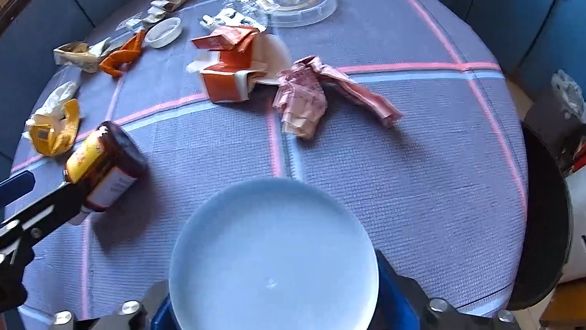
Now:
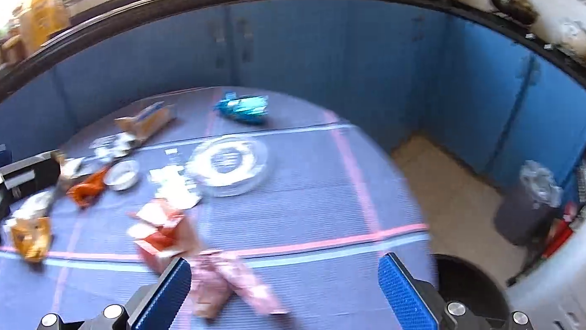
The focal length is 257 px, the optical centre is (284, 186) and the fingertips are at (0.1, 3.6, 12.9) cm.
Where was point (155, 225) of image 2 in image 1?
[226, 46]
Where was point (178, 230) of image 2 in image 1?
[252, 51]
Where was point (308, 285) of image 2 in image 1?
[411, 101]
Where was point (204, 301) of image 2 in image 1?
[299, 116]
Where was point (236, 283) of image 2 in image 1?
[340, 88]
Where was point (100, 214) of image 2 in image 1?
[142, 73]
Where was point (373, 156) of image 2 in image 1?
[437, 4]
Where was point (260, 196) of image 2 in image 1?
[332, 27]
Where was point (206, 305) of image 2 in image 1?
[302, 121]
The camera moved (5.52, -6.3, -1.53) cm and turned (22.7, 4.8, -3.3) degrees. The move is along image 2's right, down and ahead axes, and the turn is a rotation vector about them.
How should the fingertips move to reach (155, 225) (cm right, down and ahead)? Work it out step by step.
In image 1: (226, 46)
Lens distortion: too large to triangulate
Depth: about 18.5 cm
Right of the camera: about -10.3 cm
Down from the camera: about 3.1 cm
From the fingertips = (right, down, depth) - fingertips = (-10.3, 3.1, 18.5) - (0.1, 3.6, 12.9) = (-10.4, -0.5, 5.6) cm
Between the fingers? no
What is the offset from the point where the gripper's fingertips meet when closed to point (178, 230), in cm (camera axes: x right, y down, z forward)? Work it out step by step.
In image 1: (252, 51)
Lens distortion: too large to triangulate
Depth: about 19.2 cm
Right of the camera: about -8.5 cm
Down from the camera: about 3.5 cm
From the fingertips = (right, down, depth) - fingertips = (-8.5, 3.5, 19.2) - (0.1, 3.6, 12.9) = (-8.6, -0.1, 6.3) cm
Between the fingers? no
